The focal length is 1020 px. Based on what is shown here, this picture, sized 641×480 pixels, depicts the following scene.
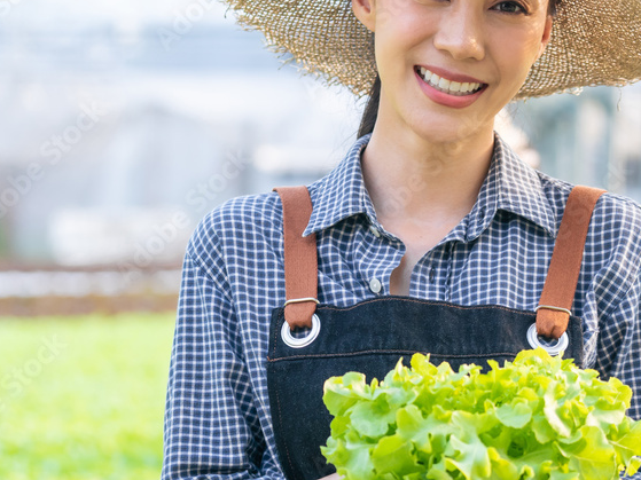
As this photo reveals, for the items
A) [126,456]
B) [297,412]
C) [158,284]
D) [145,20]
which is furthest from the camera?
[145,20]

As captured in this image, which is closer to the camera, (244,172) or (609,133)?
(609,133)

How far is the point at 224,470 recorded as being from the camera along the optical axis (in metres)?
1.35

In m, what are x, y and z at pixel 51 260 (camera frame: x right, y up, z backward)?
(-4.65, -0.36, -17.54)

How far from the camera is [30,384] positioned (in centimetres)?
731

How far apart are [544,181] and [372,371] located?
409mm

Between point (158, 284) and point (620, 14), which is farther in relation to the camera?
point (158, 284)

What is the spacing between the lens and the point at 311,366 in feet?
4.39

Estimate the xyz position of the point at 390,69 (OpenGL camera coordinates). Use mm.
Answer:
(97, 238, -1422)

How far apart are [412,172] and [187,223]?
17972 millimetres

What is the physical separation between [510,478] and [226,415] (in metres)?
0.49

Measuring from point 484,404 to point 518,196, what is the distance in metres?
0.49

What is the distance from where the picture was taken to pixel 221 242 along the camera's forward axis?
56.1 inches

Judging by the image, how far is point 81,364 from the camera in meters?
8.44

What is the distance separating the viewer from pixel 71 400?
676 centimetres

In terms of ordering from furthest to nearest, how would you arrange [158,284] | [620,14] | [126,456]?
[158,284]
[126,456]
[620,14]

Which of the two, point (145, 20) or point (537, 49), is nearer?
point (537, 49)

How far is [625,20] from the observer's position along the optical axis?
1617mm

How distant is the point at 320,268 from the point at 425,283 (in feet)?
0.49

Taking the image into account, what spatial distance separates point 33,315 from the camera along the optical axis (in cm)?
1224

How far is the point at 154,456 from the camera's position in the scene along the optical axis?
5.15 metres

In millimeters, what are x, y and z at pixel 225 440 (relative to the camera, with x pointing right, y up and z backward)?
(-126, -265, -1355)

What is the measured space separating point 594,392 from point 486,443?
0.14m
